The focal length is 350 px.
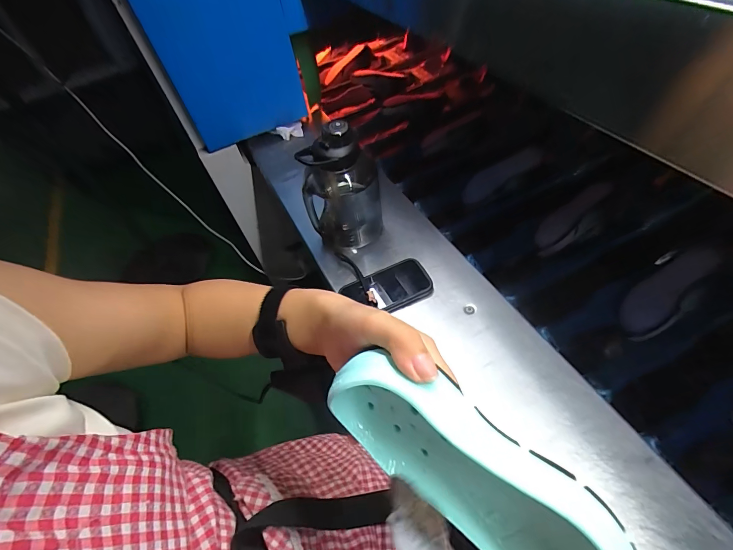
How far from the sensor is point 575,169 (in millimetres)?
769

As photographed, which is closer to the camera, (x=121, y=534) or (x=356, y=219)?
(x=121, y=534)

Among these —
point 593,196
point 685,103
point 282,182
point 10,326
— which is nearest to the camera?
point 10,326

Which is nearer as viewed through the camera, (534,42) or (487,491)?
(487,491)

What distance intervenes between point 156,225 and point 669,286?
2.194 m

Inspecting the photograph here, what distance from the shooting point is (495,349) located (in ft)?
1.715

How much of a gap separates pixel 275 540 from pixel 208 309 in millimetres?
208

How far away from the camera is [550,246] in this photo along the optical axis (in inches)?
26.15

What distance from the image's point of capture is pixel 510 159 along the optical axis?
29.96 inches

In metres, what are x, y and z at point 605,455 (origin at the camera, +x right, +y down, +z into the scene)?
(0.292, 0.221, 0.429)

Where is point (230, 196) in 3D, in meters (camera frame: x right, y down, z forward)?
(-0.424, -0.247, 1.090)

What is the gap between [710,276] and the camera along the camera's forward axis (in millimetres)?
550

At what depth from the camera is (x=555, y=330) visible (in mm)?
585

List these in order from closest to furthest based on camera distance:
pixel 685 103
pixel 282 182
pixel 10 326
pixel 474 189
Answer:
1. pixel 10 326
2. pixel 685 103
3. pixel 474 189
4. pixel 282 182

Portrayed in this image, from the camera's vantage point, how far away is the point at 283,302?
28.8cm

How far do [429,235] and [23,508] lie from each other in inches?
23.94

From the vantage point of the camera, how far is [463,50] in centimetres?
108.9

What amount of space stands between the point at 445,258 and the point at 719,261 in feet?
1.378

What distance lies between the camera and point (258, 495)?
339 millimetres

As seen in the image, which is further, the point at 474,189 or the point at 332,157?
the point at 474,189

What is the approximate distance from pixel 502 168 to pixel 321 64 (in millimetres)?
926

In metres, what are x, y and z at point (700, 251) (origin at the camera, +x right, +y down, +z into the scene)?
(0.537, -0.038, 0.562)

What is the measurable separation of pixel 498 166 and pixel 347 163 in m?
0.391
